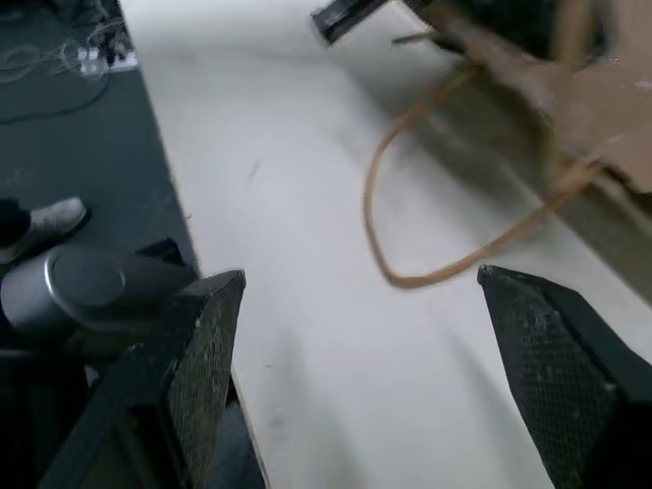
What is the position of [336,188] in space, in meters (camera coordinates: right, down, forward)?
(0.008, -0.028, 0.200)

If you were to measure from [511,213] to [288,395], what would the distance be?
0.13 m

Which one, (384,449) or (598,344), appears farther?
(384,449)

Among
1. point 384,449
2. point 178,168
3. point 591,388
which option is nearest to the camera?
point 591,388

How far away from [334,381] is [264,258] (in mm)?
63

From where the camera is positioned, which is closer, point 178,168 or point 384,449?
point 384,449

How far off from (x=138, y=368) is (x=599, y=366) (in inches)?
2.80

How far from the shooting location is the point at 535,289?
79 millimetres

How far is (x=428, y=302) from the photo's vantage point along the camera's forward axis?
0.17 metres

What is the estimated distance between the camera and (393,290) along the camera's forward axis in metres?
0.17

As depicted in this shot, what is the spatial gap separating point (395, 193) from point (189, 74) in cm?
15.6

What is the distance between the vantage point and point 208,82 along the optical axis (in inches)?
9.83

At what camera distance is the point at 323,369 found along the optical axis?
0.16m

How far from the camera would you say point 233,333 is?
94 millimetres

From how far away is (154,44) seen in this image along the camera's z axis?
10.74 inches

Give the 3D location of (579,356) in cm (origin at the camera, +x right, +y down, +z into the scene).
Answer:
(4.2, 1.8, 6.5)

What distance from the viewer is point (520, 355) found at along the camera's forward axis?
0.08 m

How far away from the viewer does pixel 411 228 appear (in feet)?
0.61

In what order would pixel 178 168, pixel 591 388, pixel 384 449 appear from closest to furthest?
pixel 591 388 < pixel 384 449 < pixel 178 168

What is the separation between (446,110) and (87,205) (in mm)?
1008

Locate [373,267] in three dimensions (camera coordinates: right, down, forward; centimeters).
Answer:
(2.3, 1.0, 17.7)

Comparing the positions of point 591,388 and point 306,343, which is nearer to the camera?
point 591,388

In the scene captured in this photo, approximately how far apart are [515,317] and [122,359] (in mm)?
76
